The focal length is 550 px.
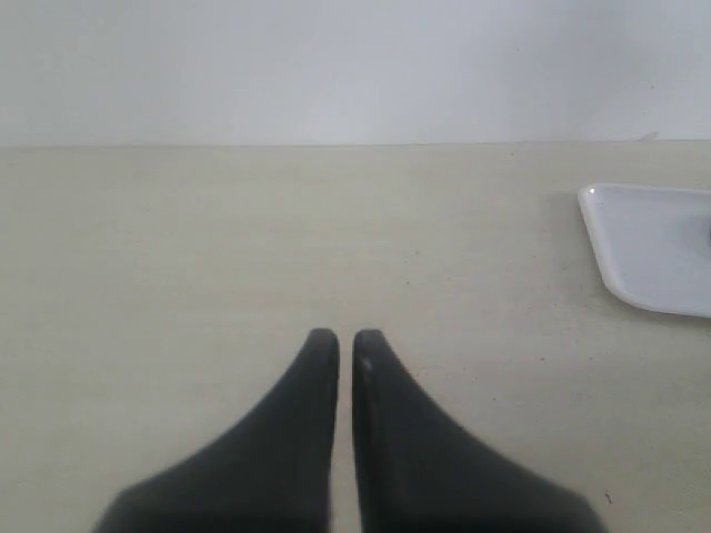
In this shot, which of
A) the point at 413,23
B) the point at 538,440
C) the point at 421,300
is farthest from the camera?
the point at 413,23

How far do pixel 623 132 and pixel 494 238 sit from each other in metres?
0.280

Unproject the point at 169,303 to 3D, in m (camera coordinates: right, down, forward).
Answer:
(-0.142, 0.048, 0.424)

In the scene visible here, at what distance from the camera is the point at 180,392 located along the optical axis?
349mm

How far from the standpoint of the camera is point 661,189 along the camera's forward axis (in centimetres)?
54.0

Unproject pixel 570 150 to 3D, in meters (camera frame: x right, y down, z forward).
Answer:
(0.250, -0.105, 0.634)

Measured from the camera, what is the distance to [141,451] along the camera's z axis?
0.314m

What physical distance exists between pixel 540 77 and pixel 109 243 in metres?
0.473

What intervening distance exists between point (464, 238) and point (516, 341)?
5.17 inches

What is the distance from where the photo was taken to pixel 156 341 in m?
0.389

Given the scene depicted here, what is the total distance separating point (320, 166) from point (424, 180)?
122 millimetres

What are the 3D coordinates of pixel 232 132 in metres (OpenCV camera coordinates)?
(-0.141, -0.128, 0.641)

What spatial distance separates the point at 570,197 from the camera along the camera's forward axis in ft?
1.785

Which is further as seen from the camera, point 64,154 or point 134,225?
point 64,154

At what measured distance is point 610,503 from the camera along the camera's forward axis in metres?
0.279

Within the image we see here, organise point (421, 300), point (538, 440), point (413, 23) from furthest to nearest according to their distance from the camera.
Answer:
point (413, 23) > point (421, 300) > point (538, 440)

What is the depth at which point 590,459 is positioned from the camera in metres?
0.301

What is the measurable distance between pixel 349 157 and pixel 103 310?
0.325 m

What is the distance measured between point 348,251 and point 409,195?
0.115m

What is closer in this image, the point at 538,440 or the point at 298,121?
the point at 538,440

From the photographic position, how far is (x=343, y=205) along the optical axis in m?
0.543

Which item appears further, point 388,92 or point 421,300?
point 388,92

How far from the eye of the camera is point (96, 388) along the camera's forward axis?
355mm
